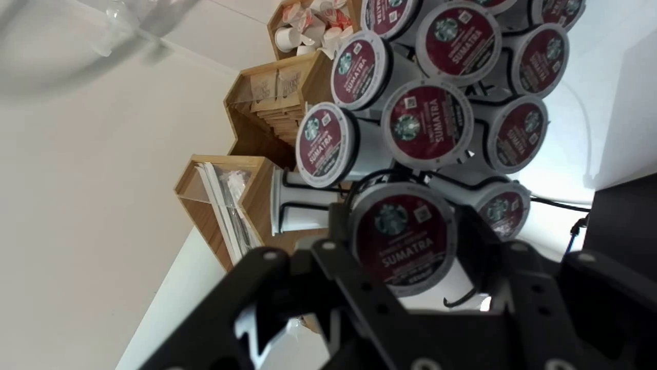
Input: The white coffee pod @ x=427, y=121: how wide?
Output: The real-world width of the white coffee pod @ x=427, y=121 is close to 4.9 cm.
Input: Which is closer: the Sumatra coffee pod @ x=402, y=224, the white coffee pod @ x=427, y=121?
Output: Between the Sumatra coffee pod @ x=402, y=224 and the white coffee pod @ x=427, y=121, the one more in the foreground is the Sumatra coffee pod.
